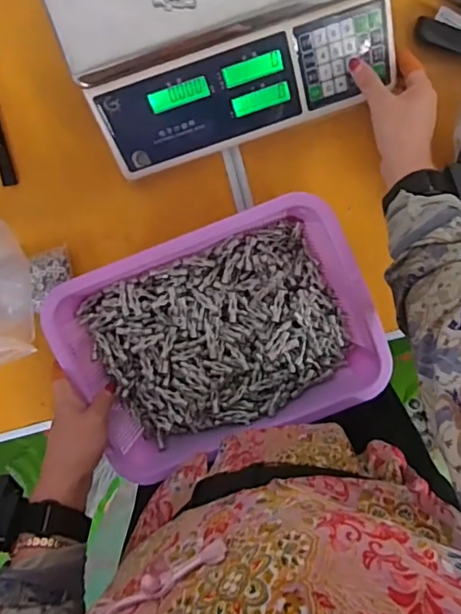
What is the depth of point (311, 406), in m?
0.53
